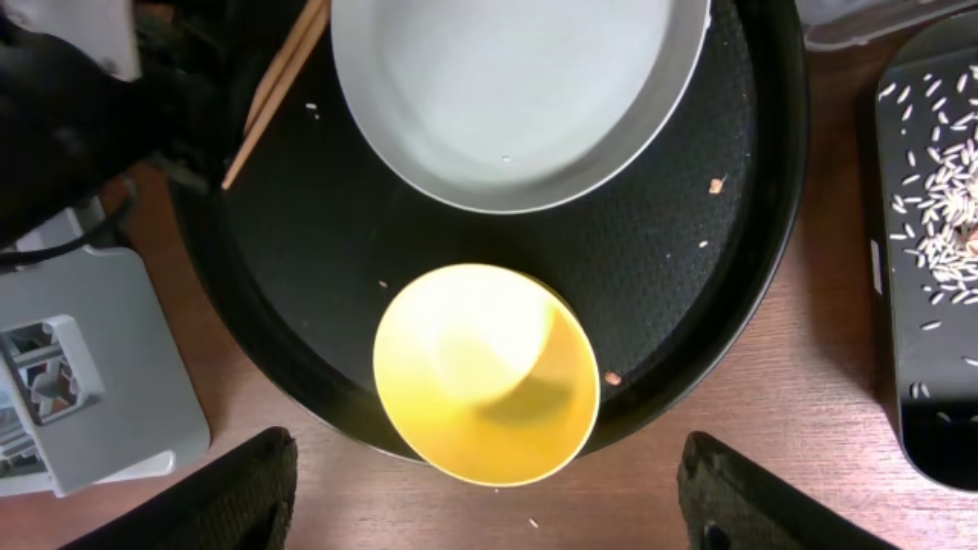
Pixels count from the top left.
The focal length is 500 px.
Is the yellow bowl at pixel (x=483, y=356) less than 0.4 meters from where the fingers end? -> Yes.
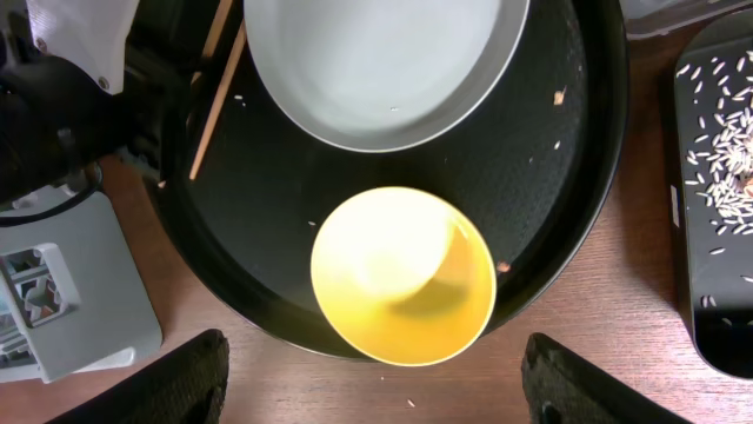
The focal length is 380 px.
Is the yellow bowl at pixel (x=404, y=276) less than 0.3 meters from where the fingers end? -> Yes.
